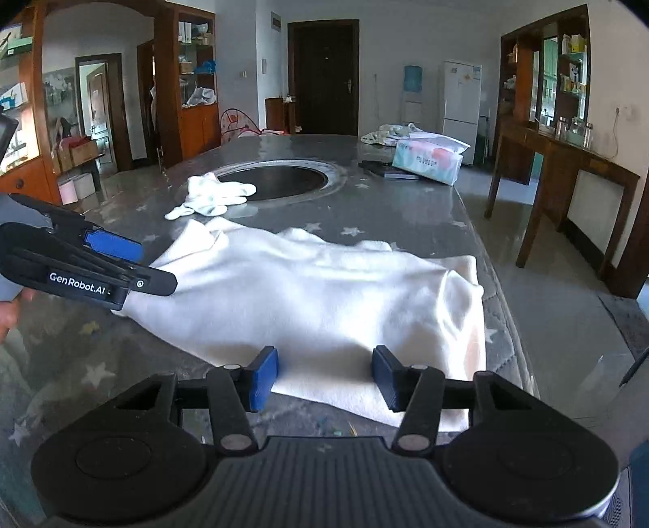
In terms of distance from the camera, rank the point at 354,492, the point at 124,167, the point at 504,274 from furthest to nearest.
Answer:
the point at 124,167, the point at 504,274, the point at 354,492

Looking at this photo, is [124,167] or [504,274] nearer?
[504,274]

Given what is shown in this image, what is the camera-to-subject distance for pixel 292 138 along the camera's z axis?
919 mm

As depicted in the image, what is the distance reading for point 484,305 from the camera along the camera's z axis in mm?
227

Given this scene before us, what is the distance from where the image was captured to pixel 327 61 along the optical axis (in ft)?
11.63

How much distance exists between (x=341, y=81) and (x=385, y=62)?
27.70 inches

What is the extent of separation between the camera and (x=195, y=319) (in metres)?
0.18

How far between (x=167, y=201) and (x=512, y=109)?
425.6cm

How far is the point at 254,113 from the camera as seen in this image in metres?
3.30

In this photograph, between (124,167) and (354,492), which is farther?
(124,167)

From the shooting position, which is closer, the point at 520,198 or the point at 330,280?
the point at 330,280

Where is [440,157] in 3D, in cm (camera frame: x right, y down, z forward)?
(20.4, -21.6, 47.0)

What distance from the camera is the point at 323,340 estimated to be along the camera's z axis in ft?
0.55

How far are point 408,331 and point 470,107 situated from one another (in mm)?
4042

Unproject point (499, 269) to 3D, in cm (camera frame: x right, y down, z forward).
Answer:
(98.6, -6.1, 148.8)

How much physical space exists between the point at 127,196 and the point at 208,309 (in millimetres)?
496

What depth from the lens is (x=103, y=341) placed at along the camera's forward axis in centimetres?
18.9

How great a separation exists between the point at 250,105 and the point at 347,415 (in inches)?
155.27

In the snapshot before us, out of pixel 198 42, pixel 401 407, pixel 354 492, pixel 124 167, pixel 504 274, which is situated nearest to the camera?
pixel 354 492

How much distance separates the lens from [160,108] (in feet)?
8.60

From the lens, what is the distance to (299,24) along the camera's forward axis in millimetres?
3213

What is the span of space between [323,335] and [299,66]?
4.75 m

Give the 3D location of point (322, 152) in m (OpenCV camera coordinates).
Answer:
(-0.005, -0.324, 0.716)
